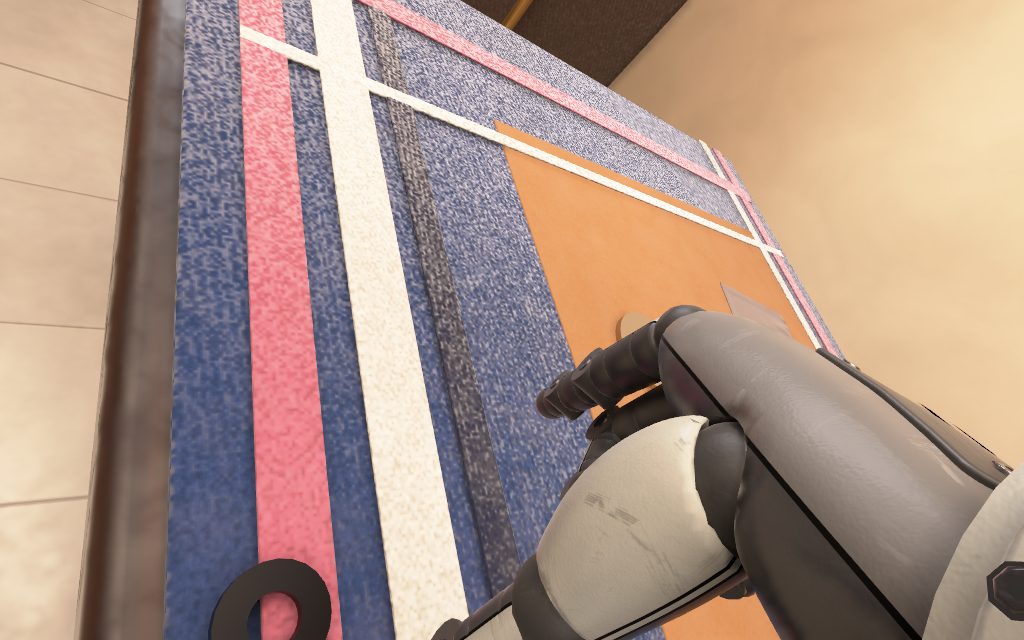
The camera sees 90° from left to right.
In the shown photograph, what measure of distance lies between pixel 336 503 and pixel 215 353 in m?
0.116

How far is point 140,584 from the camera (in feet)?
0.805

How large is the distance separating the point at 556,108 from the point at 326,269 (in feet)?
1.817

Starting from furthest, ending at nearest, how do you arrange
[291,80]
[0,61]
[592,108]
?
[0,61]
[592,108]
[291,80]

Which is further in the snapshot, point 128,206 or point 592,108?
point 592,108

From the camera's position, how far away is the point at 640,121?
1035 mm

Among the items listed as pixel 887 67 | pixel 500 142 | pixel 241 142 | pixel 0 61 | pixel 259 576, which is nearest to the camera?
pixel 259 576

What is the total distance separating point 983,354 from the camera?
127.3 centimetres

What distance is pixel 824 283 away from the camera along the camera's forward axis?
5.128 feet

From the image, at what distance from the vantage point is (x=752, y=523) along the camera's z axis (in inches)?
2.45

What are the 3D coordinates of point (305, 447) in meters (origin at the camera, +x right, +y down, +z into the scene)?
(-0.125, 0.077, 0.311)

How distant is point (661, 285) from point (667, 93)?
165.4 cm

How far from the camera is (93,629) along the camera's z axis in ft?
0.761

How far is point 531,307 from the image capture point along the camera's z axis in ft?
1.709

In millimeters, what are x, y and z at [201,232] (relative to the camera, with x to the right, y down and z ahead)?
(-208, -59, 344)

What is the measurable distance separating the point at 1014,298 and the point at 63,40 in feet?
7.552

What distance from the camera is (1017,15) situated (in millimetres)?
1285

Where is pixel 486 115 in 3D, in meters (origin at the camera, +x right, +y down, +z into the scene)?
(-0.033, -0.263, 0.661)

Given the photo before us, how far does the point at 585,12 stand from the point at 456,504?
6.895 feet

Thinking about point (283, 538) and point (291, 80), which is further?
point (291, 80)

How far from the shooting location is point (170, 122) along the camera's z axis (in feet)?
1.250

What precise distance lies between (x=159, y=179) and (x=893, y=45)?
1.887m
